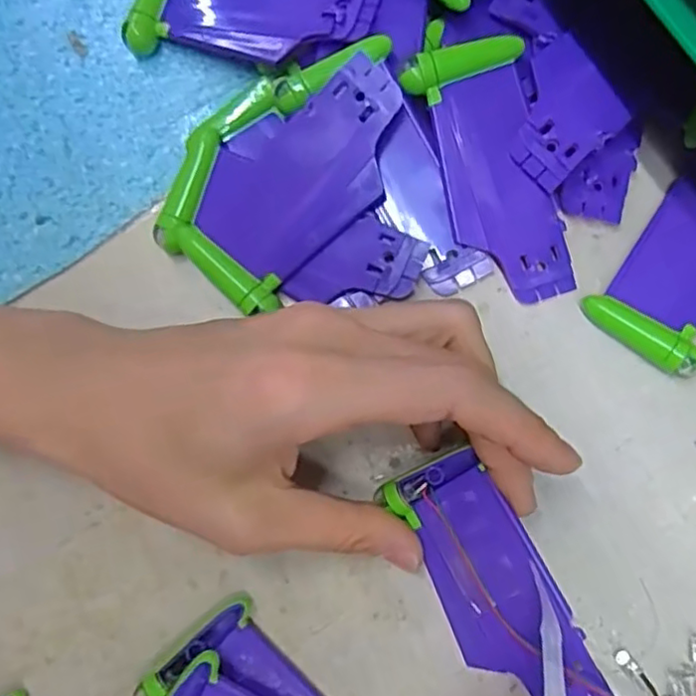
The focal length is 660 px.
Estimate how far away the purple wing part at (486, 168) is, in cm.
22.8
